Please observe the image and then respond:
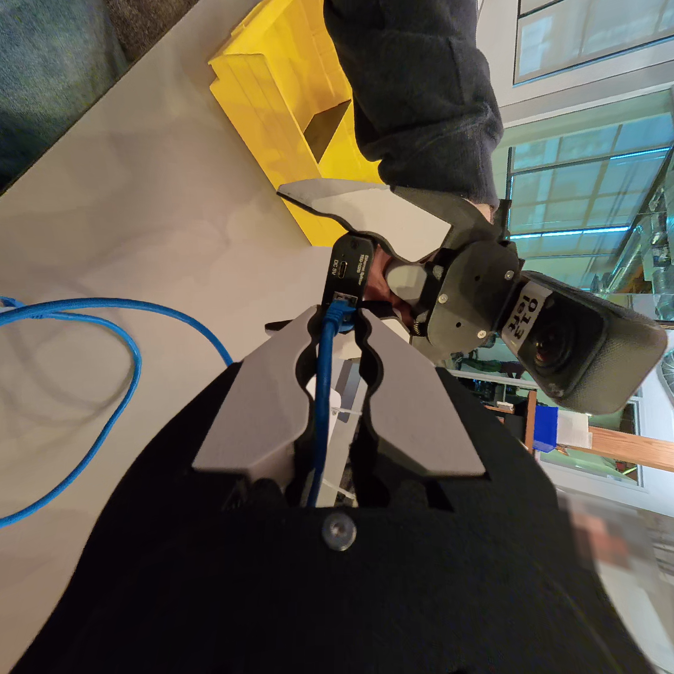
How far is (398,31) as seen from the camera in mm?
189

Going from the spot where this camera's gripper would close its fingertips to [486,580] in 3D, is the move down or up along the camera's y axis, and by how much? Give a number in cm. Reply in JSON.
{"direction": "down", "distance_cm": 5.3}

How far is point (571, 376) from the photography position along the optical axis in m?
0.12

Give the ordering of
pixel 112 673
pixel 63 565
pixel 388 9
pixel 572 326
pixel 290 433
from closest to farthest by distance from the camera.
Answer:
pixel 112 673 < pixel 290 433 < pixel 572 326 < pixel 388 9 < pixel 63 565

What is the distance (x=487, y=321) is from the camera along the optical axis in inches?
7.30

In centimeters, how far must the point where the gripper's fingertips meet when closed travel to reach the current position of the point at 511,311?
11.3

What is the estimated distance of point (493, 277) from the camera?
0.17 metres

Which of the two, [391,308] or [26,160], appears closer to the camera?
[391,308]

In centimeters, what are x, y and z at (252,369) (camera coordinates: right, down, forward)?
(-2.8, 1.1, 9.2)

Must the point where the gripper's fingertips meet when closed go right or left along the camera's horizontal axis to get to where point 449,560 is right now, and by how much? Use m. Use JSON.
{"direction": "right", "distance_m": 0.018}

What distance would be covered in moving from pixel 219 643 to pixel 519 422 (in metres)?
1.90

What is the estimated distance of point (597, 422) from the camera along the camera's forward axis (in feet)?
13.11

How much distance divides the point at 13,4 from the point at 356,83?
0.858 ft

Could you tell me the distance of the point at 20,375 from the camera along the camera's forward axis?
0.23 metres

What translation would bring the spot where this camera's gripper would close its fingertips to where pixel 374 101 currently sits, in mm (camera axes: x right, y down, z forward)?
(29, -170, 69)

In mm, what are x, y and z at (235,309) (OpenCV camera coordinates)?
(-147, -40, 407)

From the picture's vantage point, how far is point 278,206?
0.46 m

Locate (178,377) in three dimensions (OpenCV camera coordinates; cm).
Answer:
(-19.4, 4.9, 34.5)

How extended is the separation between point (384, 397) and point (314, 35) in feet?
1.91

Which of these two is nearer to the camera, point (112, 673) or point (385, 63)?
point (112, 673)

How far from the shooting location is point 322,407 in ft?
0.34

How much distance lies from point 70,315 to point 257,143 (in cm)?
30.6

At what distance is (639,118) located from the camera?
3663 millimetres

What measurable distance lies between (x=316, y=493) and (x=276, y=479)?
3.6 centimetres

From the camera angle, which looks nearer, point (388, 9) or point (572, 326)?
point (572, 326)

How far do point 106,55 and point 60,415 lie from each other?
1.139ft

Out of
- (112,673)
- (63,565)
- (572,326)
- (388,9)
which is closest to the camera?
(112,673)
